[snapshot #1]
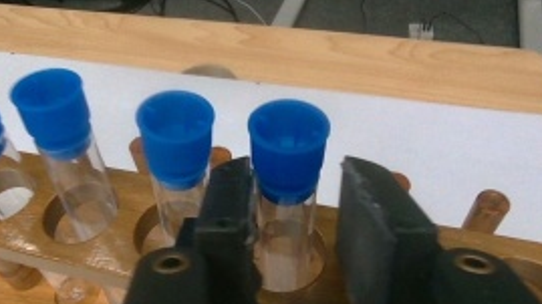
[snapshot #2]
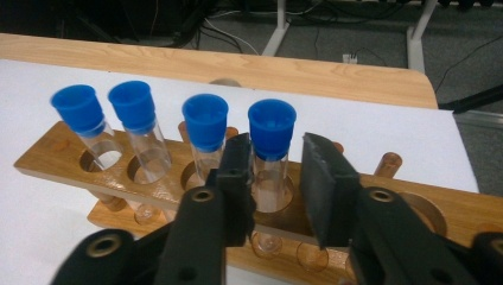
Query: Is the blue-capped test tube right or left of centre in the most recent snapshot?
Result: left
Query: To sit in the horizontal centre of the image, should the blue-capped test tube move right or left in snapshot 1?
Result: right
